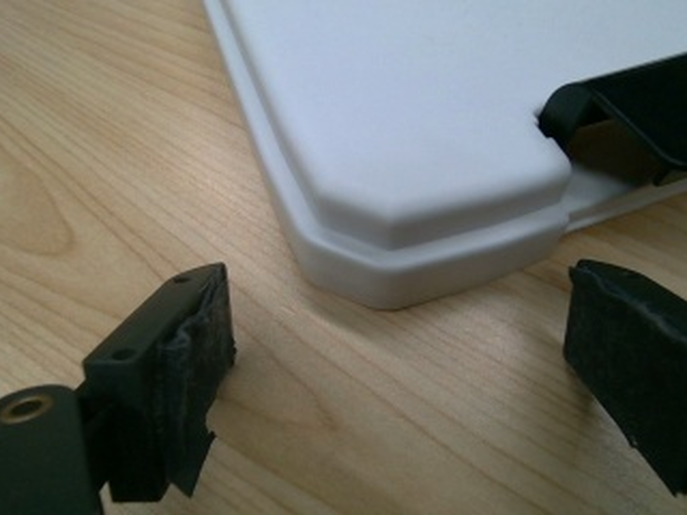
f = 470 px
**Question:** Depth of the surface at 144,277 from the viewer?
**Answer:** 0.118 metres

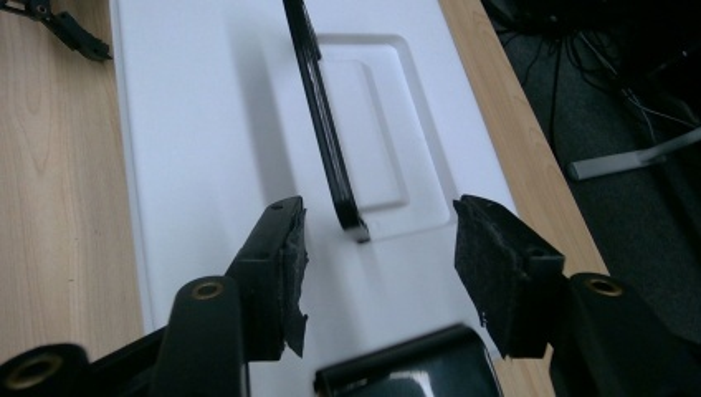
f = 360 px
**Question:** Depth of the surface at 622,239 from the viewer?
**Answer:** 1.248 metres

